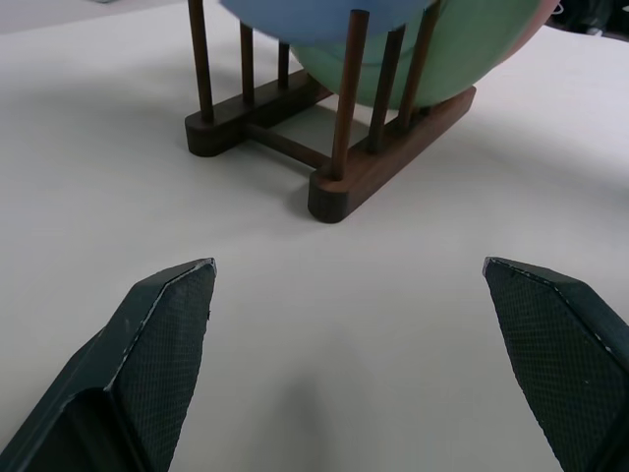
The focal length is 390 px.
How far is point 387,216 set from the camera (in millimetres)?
207

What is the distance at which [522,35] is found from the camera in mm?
208

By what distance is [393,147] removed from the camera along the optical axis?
0.228 metres

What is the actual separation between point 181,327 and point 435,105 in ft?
0.828

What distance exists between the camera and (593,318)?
0.067m

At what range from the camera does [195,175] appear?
0.712ft

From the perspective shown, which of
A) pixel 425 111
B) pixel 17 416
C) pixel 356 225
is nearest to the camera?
pixel 17 416

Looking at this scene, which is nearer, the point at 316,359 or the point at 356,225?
the point at 316,359

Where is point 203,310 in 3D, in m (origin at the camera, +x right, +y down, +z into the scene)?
(-0.026, 0.017, 0.092)

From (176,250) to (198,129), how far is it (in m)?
0.087

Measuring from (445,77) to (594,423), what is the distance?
20.9 centimetres

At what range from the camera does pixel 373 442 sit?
119 mm

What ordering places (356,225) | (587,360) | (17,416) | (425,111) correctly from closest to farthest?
(587,360) → (17,416) → (356,225) → (425,111)

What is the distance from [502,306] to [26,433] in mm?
95

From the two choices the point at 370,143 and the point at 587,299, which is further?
the point at 370,143

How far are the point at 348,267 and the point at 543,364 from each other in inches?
4.10

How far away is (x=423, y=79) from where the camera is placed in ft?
0.755

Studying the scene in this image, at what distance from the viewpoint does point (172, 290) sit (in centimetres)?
7.5

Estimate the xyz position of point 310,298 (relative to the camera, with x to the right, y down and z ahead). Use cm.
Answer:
(-0.2, 2.5, 16.0)

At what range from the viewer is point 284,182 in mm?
221

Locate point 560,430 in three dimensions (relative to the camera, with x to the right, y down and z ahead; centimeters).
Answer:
(4.6, 3.6, 7.2)

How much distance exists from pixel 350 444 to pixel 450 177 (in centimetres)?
17.6

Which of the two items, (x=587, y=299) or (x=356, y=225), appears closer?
(x=587, y=299)
